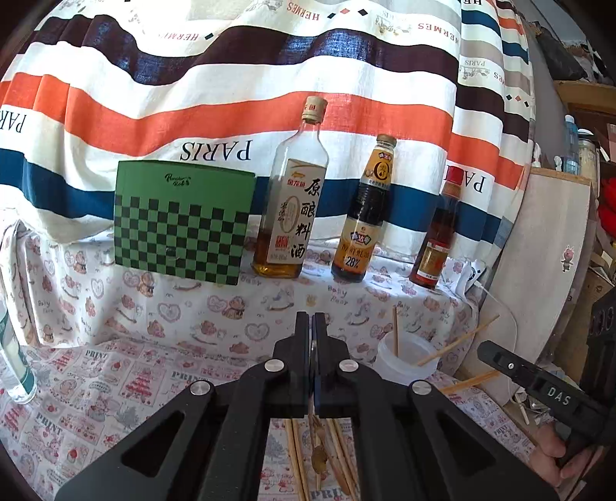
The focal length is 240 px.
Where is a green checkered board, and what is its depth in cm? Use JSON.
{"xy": [183, 239], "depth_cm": 24.4}
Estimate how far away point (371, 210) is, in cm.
34.8
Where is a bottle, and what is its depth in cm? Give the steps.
Pixel: (360, 234)
Edges: (352, 202), (385, 213)
Apparent size = sqrt((385 - 352)^2 + (213 - 202)^2) = 35 px
Actual size: about 5.5 cm
Depth = focal length * actual size / apparent size = 240 * 5.5 / 35 = 37.7 cm
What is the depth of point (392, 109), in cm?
32.0
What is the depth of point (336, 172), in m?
0.35
